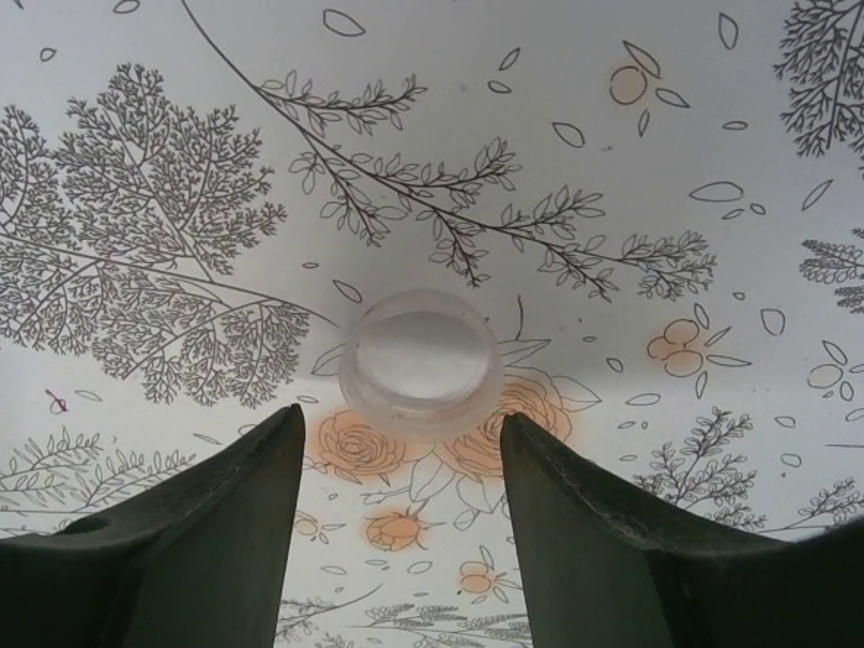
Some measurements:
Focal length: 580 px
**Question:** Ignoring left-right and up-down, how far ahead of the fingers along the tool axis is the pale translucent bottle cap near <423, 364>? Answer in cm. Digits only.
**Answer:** 1.5

